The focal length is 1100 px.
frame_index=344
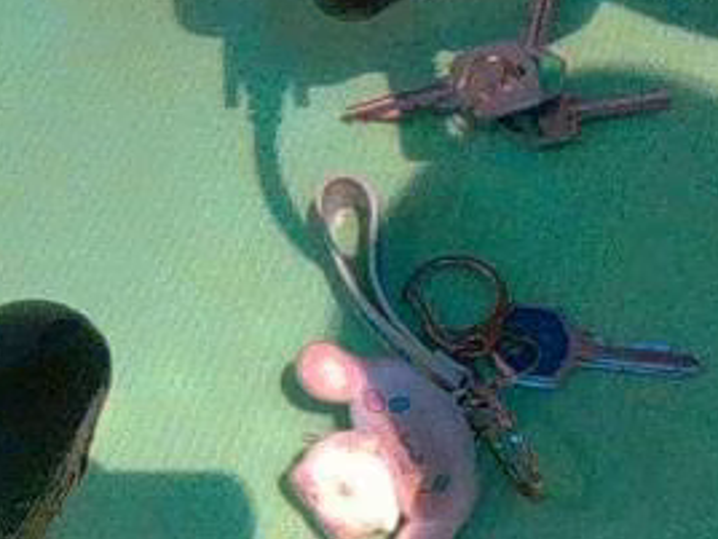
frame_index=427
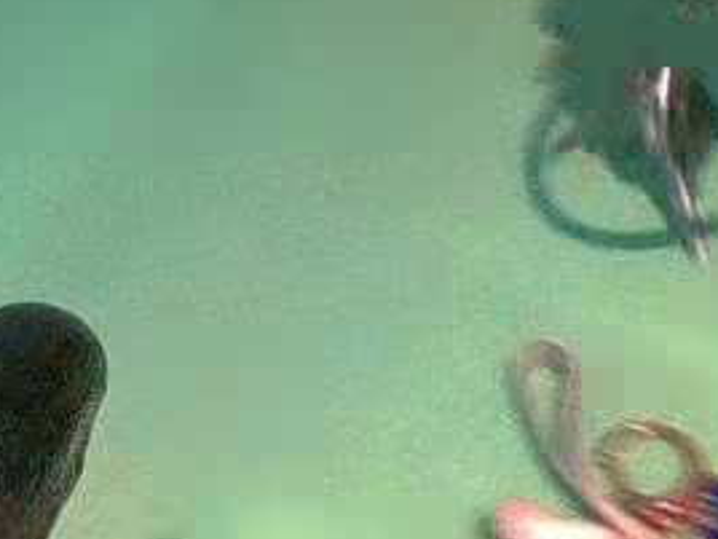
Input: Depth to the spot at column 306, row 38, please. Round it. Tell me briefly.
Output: 37 centimetres.
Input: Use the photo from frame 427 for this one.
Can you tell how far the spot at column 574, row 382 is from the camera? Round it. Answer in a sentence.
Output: The camera is 28 centimetres from the spot at column 574, row 382.
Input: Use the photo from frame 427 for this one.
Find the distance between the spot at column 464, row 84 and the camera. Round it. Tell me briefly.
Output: Somewhere near 35 centimetres.
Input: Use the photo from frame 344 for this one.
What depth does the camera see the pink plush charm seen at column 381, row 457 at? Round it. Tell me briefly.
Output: Around 22 centimetres.
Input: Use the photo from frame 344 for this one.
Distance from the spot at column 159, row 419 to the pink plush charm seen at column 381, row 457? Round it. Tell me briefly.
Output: 5 centimetres or so.
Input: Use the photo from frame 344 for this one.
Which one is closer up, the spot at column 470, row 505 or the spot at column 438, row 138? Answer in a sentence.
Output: The nearer one is the spot at column 470, row 505.
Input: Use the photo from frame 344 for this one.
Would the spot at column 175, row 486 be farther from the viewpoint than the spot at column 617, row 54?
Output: no
